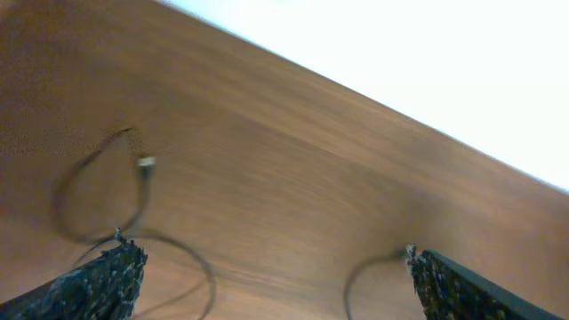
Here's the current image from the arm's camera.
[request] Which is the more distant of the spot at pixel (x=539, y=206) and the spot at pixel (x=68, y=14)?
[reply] the spot at pixel (x=539, y=206)
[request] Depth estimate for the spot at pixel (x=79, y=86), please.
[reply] roughly 0.454 m
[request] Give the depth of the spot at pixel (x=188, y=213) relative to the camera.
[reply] roughly 0.456 m
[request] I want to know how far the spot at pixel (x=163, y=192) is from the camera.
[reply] roughly 0.453 m
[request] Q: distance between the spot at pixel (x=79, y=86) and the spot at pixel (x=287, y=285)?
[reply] roughly 0.463 m
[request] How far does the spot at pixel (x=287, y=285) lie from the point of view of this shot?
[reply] roughly 0.474 m
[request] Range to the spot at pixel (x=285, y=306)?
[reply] roughly 0.465 m
